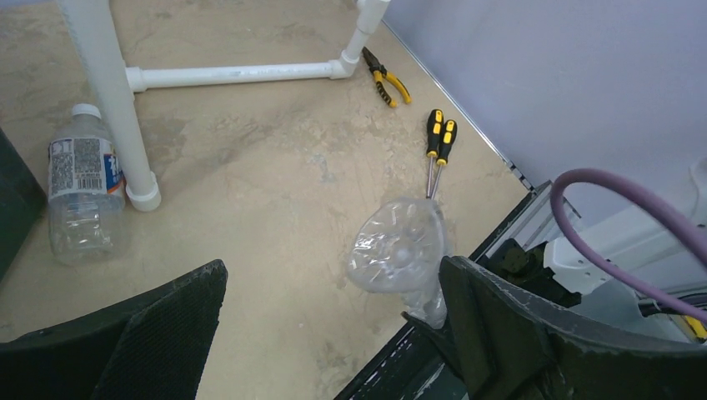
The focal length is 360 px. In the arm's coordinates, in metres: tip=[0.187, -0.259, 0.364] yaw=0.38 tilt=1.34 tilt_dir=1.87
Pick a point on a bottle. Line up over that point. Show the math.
Bottle: at (87, 182)
Going straight down, the gripper lands at: (257, 346)
Offset right in the picture ≈ -0.208 m
Offset up in the picture ≈ 0.152 m
Picture right, in the arm's axes = (cos(yaw), sin(yaw)) = (cos(0.38), sin(0.38)) = (0.929, 0.371)
Picture up, in the arm's axes = (-sin(yaw), cos(yaw)) = (-0.371, 0.929)
Move = offset right · picture right + offset up · picture up = -0.208 · (0.929, 0.371) + 0.152 · (-0.371, 0.929) = (-0.250, 0.064) m
Goal = tip + move = (0.187, -0.259) + (-0.250, 0.064) = (-0.063, -0.195) m
Length of the move = √((-0.250)² + 0.064²) = 0.258 m
Lined up to begin with (within 0.02 m)? 0.258 ≥ 0.02, so no
